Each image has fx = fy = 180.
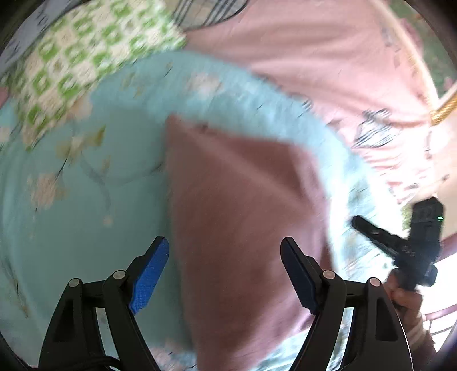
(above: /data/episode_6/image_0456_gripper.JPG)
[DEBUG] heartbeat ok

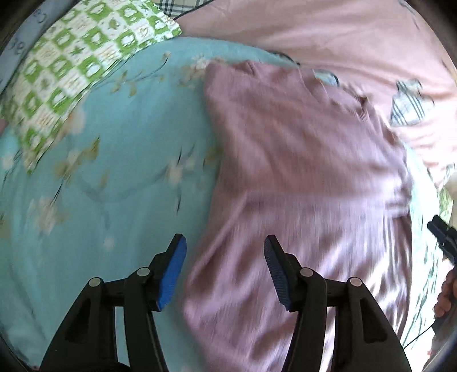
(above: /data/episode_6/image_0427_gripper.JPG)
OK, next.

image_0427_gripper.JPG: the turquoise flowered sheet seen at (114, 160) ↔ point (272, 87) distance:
23.1 cm.
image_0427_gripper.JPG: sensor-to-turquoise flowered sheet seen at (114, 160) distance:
17.5 cm.
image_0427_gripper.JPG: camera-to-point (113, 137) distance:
17.9 cm.
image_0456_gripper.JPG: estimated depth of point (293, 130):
32.4 cm.
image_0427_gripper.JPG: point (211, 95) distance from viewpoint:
19.4 cm.
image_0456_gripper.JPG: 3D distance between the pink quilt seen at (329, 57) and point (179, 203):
37.0 cm.
